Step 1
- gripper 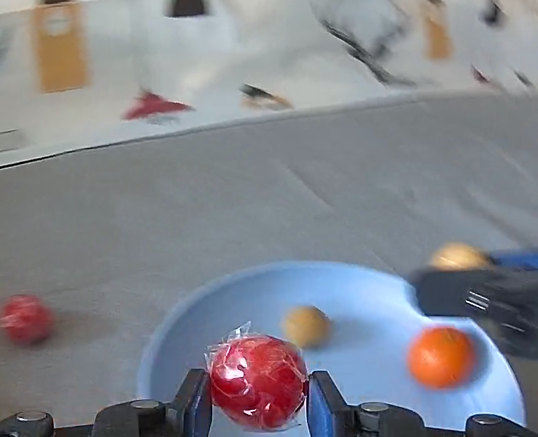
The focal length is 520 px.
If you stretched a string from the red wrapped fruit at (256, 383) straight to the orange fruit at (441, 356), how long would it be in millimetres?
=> 159 millimeters.
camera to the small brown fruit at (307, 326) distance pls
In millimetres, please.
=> 292 millimeters.
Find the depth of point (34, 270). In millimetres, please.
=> 344 millimeters.
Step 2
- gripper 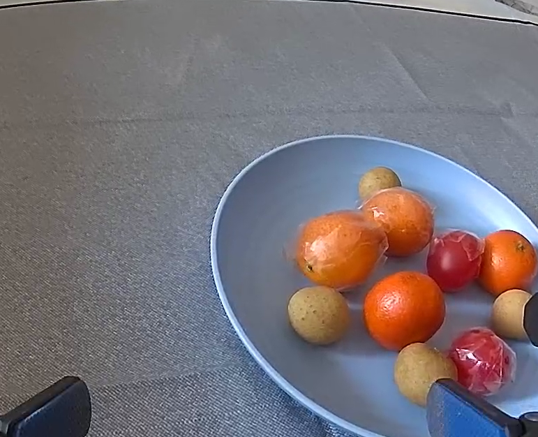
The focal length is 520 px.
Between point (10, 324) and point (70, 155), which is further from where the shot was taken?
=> Point (70, 155).
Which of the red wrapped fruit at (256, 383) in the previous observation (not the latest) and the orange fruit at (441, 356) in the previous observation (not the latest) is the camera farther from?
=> The orange fruit.
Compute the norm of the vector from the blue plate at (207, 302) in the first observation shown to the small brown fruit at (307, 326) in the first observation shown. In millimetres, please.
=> 59 millimeters.
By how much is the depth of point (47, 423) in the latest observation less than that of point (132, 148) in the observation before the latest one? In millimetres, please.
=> 412 millimeters.
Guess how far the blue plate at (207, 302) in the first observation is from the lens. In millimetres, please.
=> 295 millimeters.
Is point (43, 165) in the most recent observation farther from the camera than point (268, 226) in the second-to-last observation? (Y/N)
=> N.
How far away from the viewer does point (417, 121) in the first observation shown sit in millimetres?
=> 648 millimeters.
